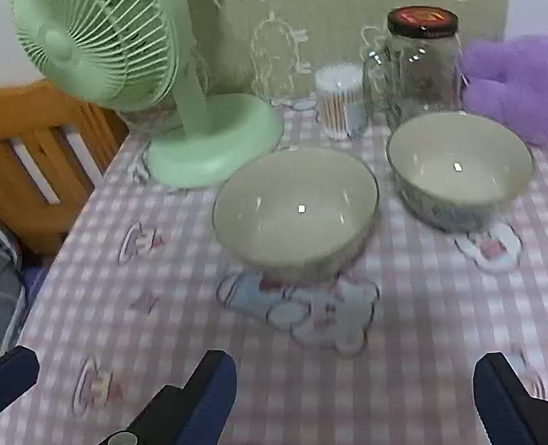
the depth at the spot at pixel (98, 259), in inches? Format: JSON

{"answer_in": 16.4}

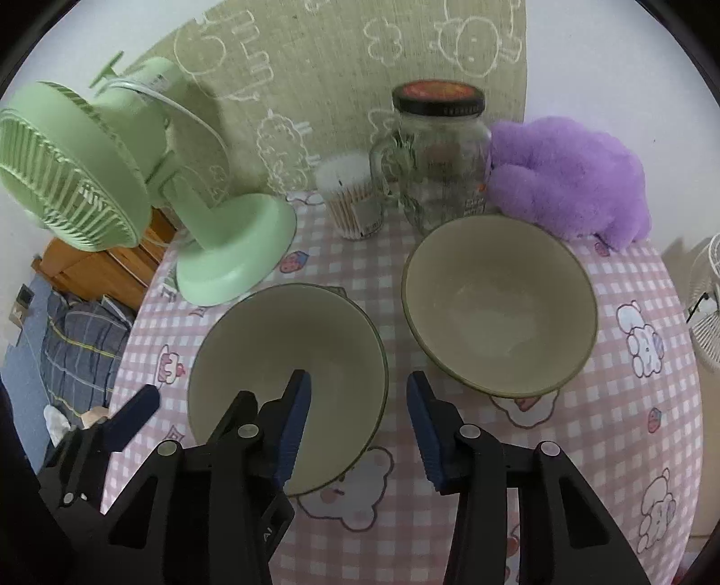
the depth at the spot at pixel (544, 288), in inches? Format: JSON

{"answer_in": 6.3}

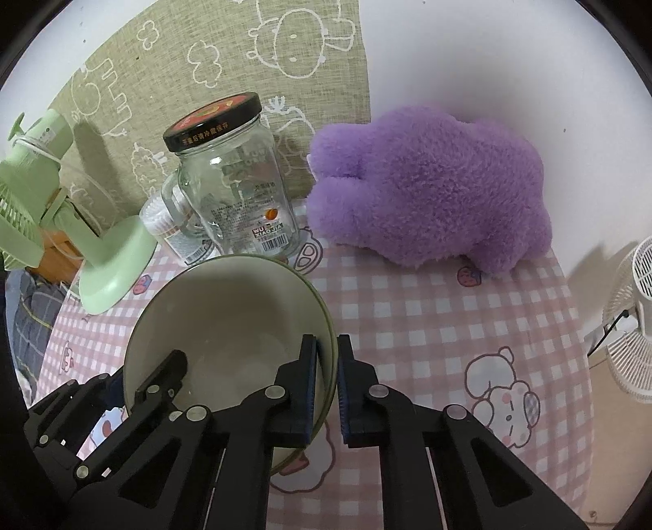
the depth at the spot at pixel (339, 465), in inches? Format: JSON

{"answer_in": 5.0}

